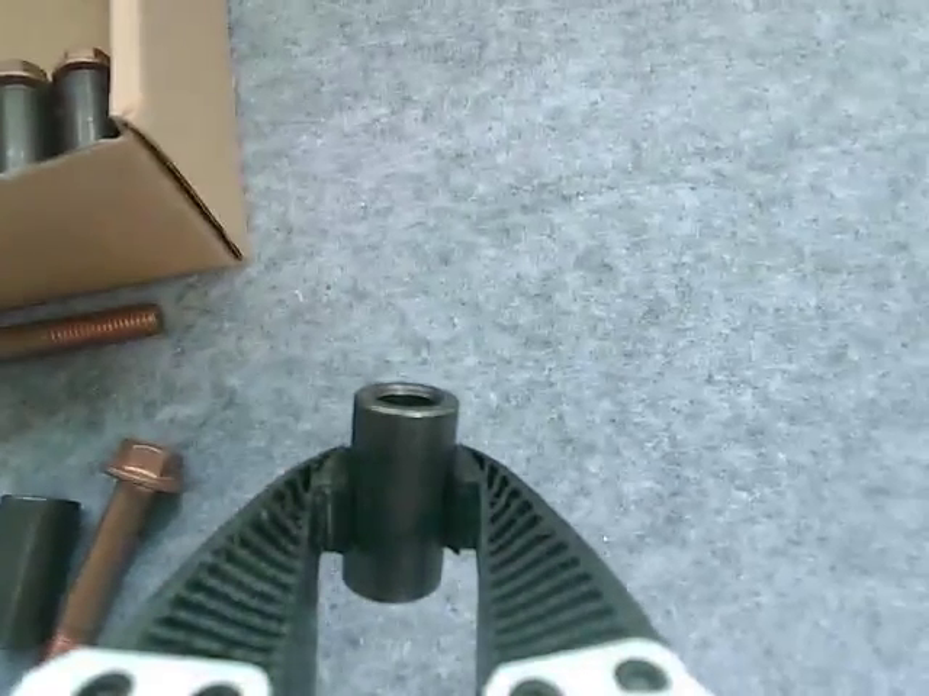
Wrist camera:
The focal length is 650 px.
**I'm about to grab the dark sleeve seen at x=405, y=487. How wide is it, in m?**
0.017 meters.

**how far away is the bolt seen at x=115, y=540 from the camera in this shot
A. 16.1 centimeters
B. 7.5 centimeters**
A.

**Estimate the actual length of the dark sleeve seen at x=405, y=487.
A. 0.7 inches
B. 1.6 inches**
B.

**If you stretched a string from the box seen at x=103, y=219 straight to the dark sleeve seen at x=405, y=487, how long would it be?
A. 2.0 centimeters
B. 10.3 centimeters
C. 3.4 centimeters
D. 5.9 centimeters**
B.

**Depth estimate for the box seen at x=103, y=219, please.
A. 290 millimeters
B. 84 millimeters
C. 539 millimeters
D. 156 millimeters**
D.

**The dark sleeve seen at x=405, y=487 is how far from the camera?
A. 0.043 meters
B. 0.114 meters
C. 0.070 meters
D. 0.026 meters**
B.

